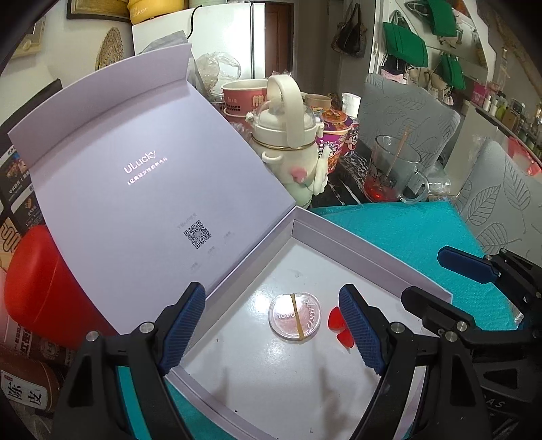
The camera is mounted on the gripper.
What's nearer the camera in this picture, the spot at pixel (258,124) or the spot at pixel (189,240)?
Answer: The spot at pixel (189,240)
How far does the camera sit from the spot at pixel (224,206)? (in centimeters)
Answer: 19.0cm
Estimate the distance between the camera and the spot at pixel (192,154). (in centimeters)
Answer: 18.5cm
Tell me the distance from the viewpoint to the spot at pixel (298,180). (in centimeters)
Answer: 24.1cm
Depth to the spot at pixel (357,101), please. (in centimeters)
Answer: 42.6cm
